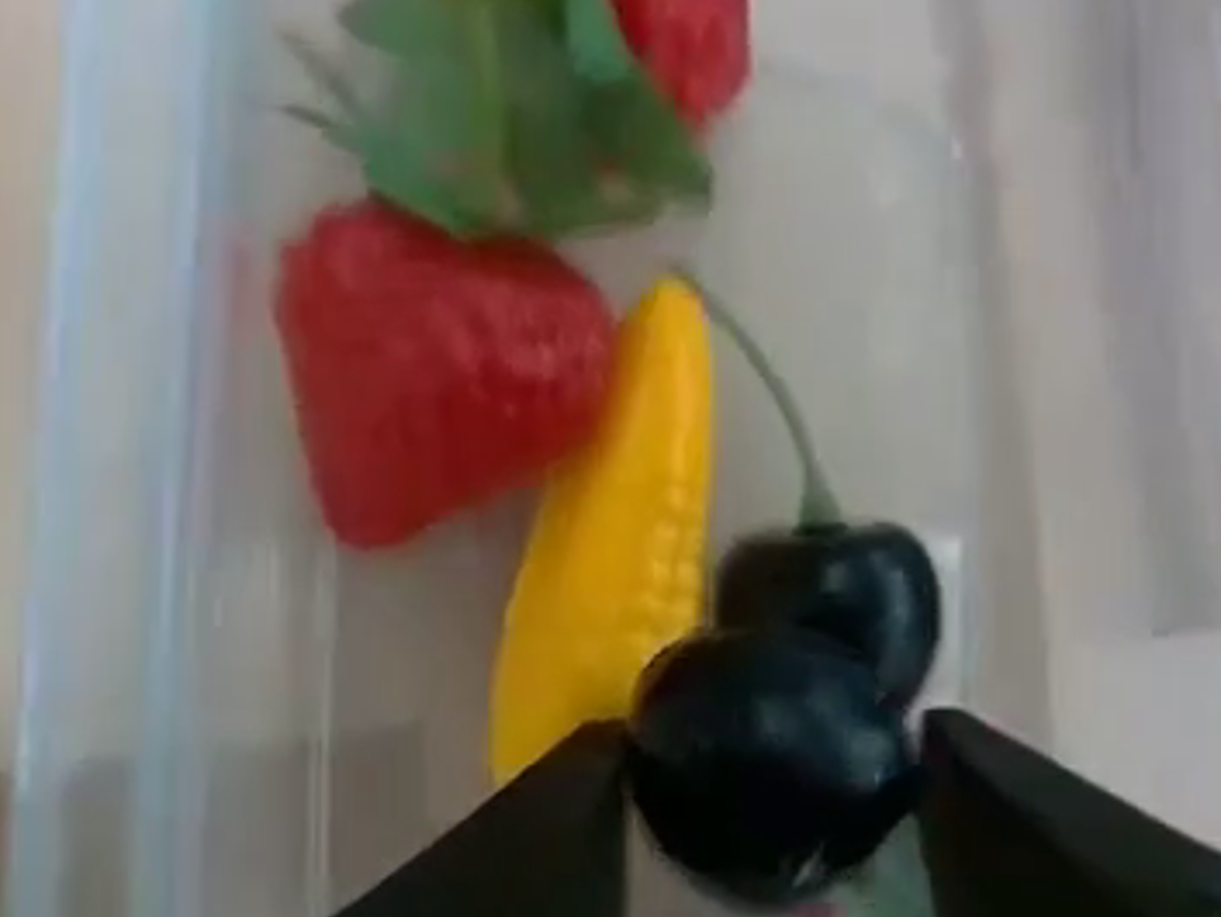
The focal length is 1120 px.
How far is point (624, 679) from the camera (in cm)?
10.9
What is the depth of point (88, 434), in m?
0.115
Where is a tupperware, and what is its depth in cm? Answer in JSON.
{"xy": [1073, 240], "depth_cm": 16.5}
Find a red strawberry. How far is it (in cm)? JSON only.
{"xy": [451, 333], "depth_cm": 10.7}
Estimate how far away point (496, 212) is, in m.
0.115
